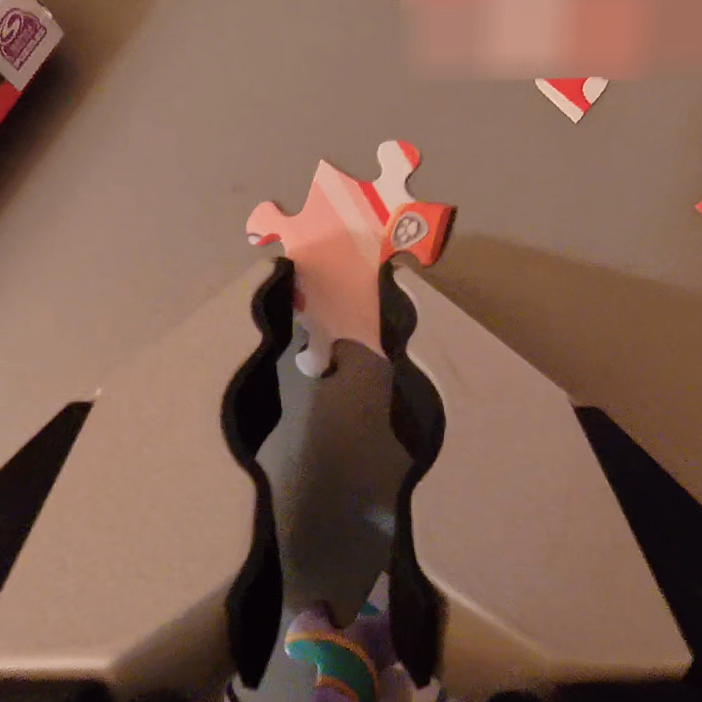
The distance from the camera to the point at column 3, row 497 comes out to 0.081 metres.
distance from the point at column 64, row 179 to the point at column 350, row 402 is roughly 0.083 metres
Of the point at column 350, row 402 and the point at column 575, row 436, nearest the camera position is the point at column 575, row 436.
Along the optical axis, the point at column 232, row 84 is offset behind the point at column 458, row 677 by 0.090 metres.
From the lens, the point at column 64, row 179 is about 0.158 metres away.
